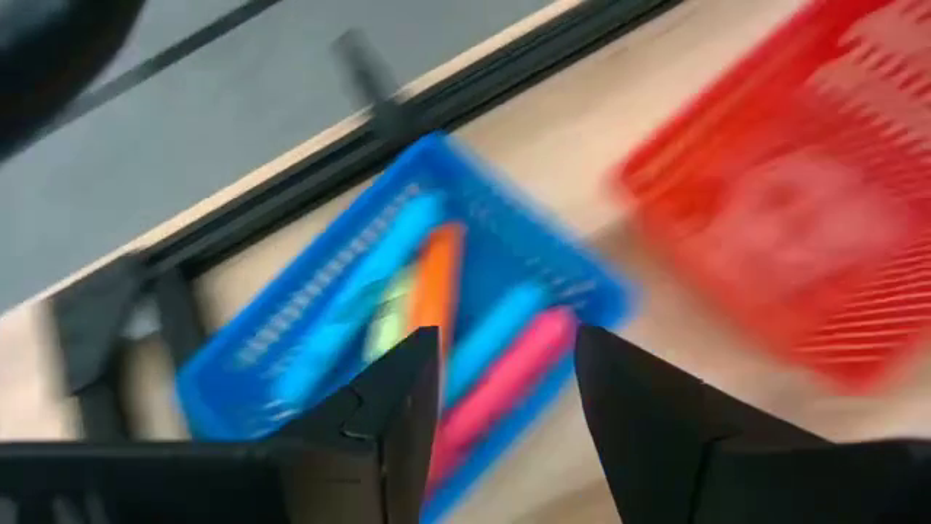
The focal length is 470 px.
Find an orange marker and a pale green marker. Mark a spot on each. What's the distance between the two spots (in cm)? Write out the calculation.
Orange marker: pixel (434, 299), depth ≈ 21.4 cm
Pale green marker: pixel (389, 320), depth ≈ 21.4 cm
Offset across the image ≈ 2.3 cm
Depth offset = 21.4 − 21.4 = 0.0 cm
Distance = √(offset across the image² + depth offset²) = √(2.3² + 0.0²) = 2.3 cm
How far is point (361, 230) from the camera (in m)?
0.211
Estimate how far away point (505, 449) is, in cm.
17.7
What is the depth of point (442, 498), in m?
0.173
